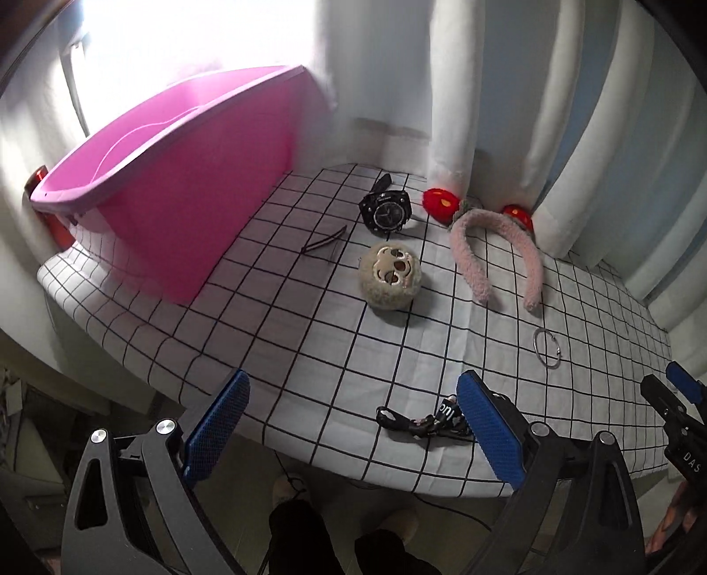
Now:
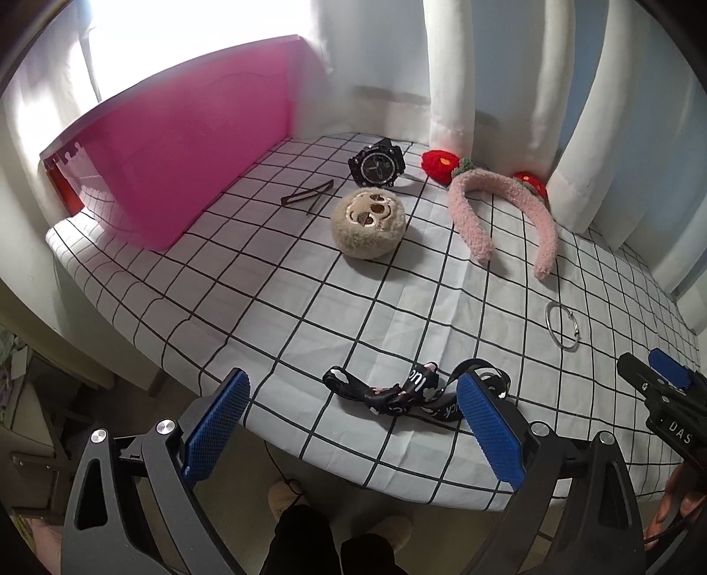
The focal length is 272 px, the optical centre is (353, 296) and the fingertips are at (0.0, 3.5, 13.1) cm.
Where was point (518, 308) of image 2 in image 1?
[512, 338]
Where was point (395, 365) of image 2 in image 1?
[424, 398]
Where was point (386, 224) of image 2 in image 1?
[408, 281]
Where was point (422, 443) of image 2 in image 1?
[450, 454]
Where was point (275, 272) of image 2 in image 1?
[310, 325]
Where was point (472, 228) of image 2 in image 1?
[475, 274]
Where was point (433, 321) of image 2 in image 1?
[449, 359]
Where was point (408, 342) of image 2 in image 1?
[432, 379]
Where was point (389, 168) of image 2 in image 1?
[399, 215]
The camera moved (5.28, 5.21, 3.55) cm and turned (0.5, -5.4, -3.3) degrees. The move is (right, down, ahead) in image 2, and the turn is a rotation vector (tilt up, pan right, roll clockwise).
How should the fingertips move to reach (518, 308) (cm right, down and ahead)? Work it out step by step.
Match in image 1: (512, 338)
Lens distortion: too large to triangulate
Estimated depth ≈ 22.4 cm
Right of the camera ≈ 15.7 cm
Down from the camera ≈ 1.2 cm
From the fingertips = (right, down, depth) − fingertips = (15.7, 1.2, 22.4) − (0.0, 3.5, 13.1) = (15.7, -2.3, 9.3) cm
Between the fingers? no
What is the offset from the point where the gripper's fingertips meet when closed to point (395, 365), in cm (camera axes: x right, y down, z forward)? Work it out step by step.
Match in image 1: (424, 398)
Lens distortion: too large to triangulate
Estimated depth ≈ 19.5 cm
Right of the camera = (x − centre x) × depth / focal length = (395 − 353) × 19.5 / 272 = 3.0 cm
Down from the camera = (y − centre y) × depth / focal length = (365 − 296) × 19.5 / 272 = 4.9 cm
From the fingertips = (right, down, depth) − fingertips = (3.0, 4.9, 19.5) − (0.0, 3.5, 13.1) = (3.0, 1.4, 6.4) cm
Between the fingers? no
